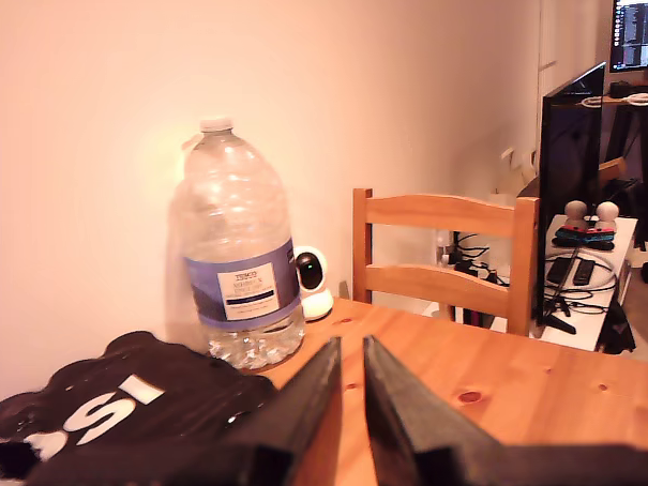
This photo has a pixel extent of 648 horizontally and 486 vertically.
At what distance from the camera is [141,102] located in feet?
2.048

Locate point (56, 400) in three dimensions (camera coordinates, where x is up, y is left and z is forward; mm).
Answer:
(-157, 266, 489)

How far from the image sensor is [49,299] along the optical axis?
567 mm

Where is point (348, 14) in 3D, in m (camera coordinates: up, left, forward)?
(0.453, -0.049, 0.965)

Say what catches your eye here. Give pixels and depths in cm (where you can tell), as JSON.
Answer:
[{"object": "shrink-wrapped black multipack", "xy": [114, 400], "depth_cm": 47.3}, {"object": "big clear water bottle", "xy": [240, 252]}]

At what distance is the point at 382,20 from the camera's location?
1071 mm

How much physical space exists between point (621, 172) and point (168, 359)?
2.644 m

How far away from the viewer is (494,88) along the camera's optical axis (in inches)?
67.37

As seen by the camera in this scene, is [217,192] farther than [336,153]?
No

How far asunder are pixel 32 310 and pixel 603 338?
1.405 m

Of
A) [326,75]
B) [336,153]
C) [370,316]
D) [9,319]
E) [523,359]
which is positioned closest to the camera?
[9,319]

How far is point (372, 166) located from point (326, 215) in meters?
0.203

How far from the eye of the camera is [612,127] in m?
2.620

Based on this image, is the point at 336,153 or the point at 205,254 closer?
the point at 205,254

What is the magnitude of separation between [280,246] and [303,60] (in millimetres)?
392

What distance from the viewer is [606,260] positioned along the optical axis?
1.612m

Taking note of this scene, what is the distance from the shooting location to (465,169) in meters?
1.599

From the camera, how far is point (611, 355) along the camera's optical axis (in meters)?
0.617
